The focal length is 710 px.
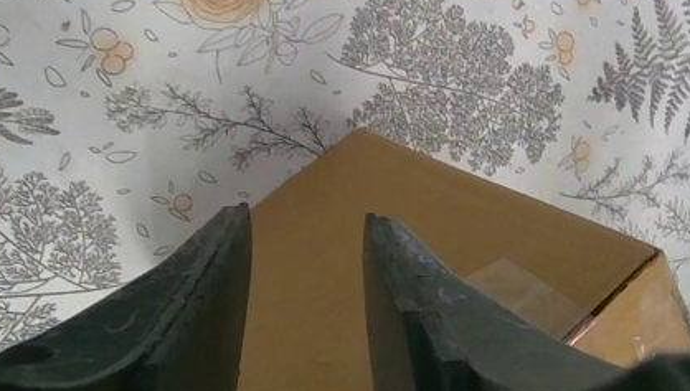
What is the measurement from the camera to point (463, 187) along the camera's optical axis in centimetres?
23.5

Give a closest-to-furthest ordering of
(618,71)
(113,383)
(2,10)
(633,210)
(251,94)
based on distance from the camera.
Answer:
(113,383) < (2,10) < (251,94) < (618,71) < (633,210)

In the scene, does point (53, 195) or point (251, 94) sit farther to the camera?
point (251, 94)

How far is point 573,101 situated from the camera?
1.201 feet

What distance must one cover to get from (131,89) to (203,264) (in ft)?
0.58

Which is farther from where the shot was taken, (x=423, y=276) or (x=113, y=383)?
(x=423, y=276)

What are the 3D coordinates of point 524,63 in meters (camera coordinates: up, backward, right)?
(0.065, -0.346, 0.087)

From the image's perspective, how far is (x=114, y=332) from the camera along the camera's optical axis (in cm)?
8.3

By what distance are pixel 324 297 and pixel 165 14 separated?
0.409ft

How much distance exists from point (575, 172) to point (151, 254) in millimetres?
223

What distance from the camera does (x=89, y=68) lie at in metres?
0.26

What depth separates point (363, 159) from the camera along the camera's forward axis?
28.5cm

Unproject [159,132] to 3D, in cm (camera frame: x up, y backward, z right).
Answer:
(2.5, -27.6, -7.3)

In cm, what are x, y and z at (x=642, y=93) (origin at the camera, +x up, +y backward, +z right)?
(5.6, -38.7, 16.1)

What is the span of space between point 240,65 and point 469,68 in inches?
4.42

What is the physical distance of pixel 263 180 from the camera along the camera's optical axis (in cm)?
30.1

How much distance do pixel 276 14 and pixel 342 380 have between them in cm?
15.4

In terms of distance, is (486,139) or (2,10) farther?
(486,139)

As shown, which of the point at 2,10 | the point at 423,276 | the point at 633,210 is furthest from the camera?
the point at 633,210

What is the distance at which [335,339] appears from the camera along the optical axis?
209 mm

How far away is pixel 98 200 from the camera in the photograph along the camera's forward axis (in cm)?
27.3

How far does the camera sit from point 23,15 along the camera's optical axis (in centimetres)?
24.2

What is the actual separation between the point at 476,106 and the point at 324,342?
0.557ft
